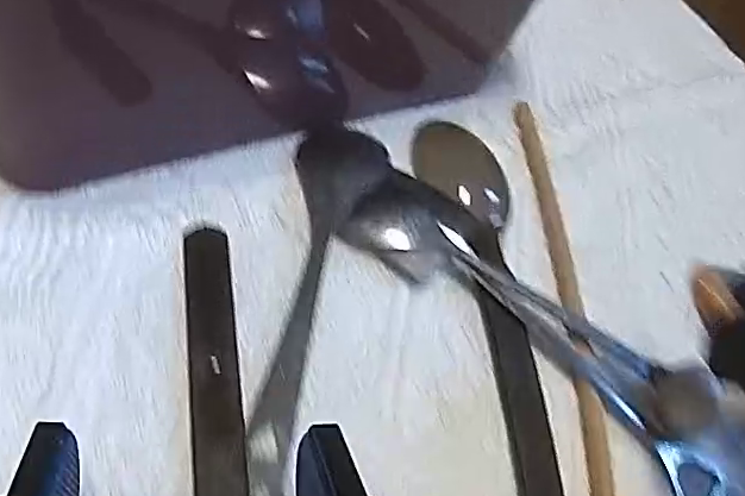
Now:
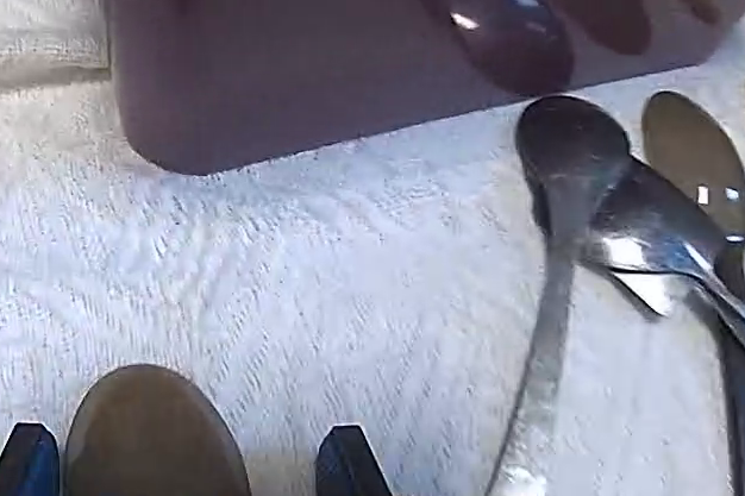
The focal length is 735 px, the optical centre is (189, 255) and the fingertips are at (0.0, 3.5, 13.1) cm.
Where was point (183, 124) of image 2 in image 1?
[38, 157]
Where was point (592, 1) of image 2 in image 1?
[367, 52]
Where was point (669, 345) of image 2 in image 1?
[432, 304]
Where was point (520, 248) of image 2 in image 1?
[298, 237]
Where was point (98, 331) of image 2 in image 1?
out of view
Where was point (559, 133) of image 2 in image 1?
[330, 153]
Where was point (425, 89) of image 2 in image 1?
[225, 126]
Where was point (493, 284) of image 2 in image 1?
[275, 264]
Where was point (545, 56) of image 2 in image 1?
[323, 98]
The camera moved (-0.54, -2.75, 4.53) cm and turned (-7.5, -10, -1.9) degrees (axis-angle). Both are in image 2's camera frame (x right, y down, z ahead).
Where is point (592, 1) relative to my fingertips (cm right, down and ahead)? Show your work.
In image 1: (367, 52)
Lens distortion: too large to triangulate
Estimated depth ≈ 13.6 cm
Right of the camera ≈ 8.8 cm
Down from the camera ≈ -5.5 cm
From the fingertips = (right, down, depth) − fingertips = (8.8, -5.5, 13.6) − (0.0, 3.5, 13.1) = (8.8, -9.0, 0.5) cm
Would closing now pinch that exact spot? no
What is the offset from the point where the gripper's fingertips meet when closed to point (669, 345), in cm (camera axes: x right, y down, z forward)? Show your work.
In image 1: (432, 304)
Lens distortion: too large to triangulate
Estimated depth ≈ 13.6 cm
Right of the camera ≈ 10.6 cm
Down from the camera ≈ 2.0 cm
From the fingertips = (right, down, depth) − fingertips = (10.6, 2.0, 13.6) − (0.0, 3.5, 13.1) = (10.6, -1.5, 0.5) cm
Would closing now pinch that exact spot? no
